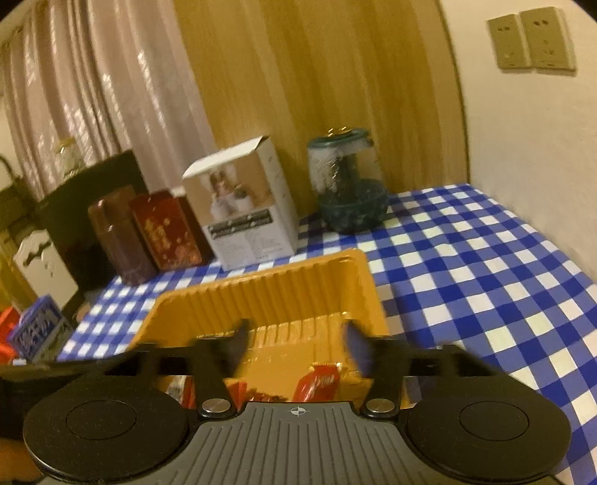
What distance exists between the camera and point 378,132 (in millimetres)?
483

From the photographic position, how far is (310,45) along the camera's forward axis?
0.397 metres

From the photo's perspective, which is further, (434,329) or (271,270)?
(271,270)

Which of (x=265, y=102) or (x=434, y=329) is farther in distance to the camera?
(x=265, y=102)

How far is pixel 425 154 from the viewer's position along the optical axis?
502mm

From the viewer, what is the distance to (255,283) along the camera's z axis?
319mm

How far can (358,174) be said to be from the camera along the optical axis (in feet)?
1.337

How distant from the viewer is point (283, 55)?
1.338ft

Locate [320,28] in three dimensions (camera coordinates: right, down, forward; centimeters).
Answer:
(4.2, -41.6, 37.7)

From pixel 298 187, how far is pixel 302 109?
0.513ft

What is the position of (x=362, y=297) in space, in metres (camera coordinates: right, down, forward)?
(0.058, 0.035, 0.243)

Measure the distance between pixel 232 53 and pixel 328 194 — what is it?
325mm

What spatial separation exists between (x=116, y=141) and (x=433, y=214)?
1579mm

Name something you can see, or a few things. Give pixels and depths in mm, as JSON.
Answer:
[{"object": "orange tray", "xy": [269, 295], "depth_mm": 323}]

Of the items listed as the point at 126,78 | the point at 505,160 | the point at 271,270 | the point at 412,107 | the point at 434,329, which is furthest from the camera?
the point at 126,78

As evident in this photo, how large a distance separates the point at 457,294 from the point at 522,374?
5.12 inches

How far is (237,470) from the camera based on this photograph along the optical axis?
0.038m

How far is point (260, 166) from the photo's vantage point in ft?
1.254
